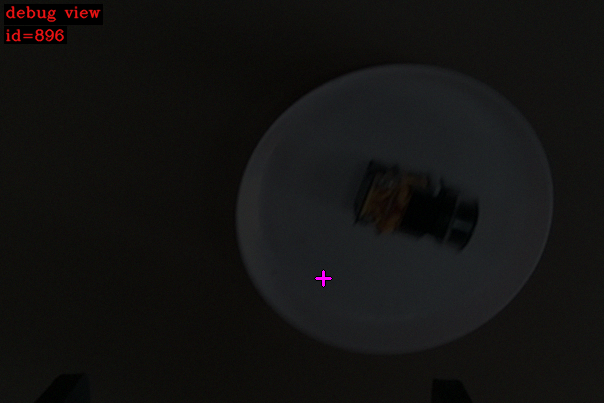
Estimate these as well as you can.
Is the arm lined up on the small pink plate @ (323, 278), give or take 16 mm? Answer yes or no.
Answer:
no
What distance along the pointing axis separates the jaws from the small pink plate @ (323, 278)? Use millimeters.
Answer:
207 mm
